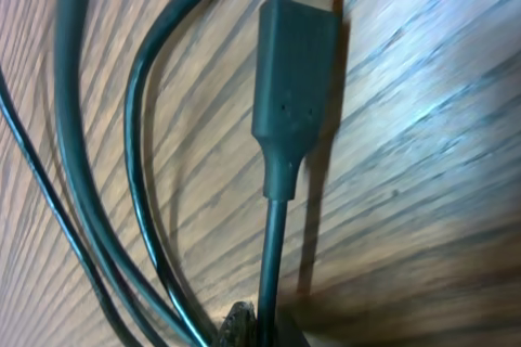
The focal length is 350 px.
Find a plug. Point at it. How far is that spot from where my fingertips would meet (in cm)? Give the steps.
Where the fingertips would meet: pixel (269, 322), depth ≈ 9.5 cm
Plug: pixel (298, 27), depth ≈ 6.8 cm
Ahead = object depth - fingertip depth = 6.8 - 9.5 = -2.7 cm
Right of the fingertips ≈ 0.6 cm
Down from the fingertips ≈ -6.7 cm
Distance = √(ahead² + right² + down²) = √((-2.7)² + 0.6² + (-6.7)²) = 7.2 cm
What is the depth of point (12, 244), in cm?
21.9
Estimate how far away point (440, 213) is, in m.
0.071
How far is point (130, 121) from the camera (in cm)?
11.5
